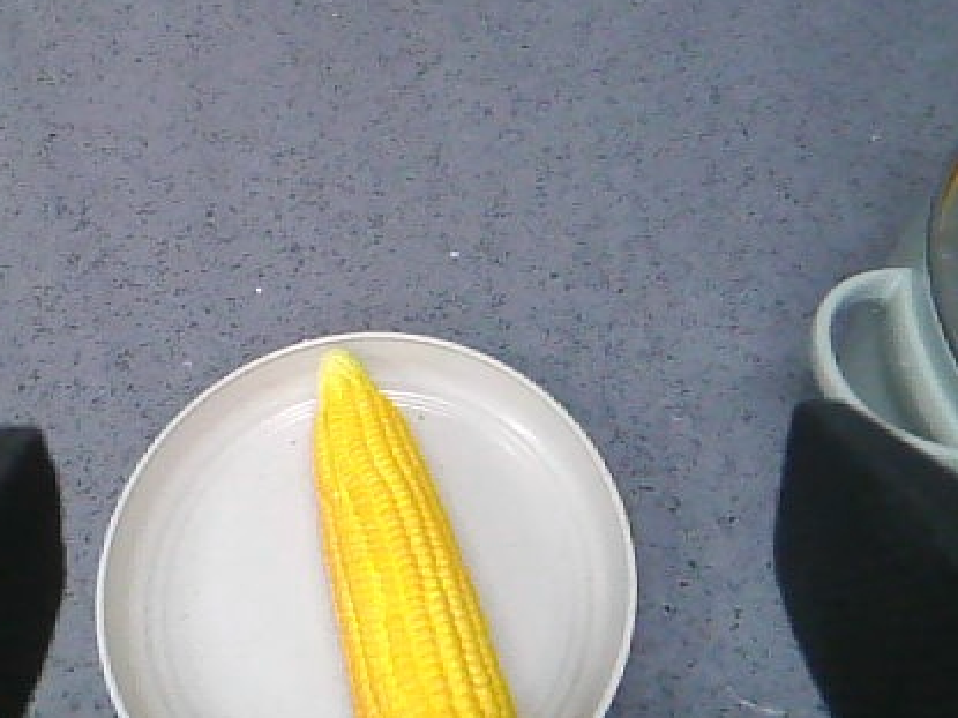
Prompt: Using the camera's axis convention (x right, y up, z backward), give the vector in mm that goes from the gripper's fingertips to the corn cob.
Response: [4, -123, -240]

